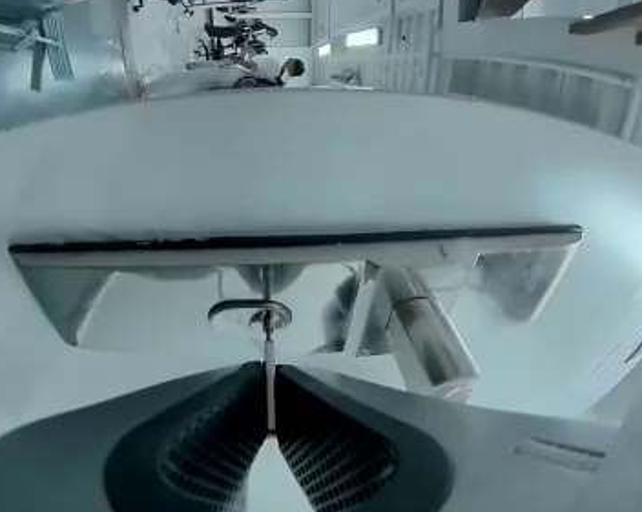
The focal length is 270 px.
Question: Find the real distance, not the image one, between the surface at (281, 228) and the keyhole seen at (252, 312). Don't guess: give 'unknown' if it isn't shown.
Answer: Roughly 1.8in.

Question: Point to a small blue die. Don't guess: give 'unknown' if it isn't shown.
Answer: unknown

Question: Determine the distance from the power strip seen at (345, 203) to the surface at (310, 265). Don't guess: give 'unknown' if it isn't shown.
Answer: unknown

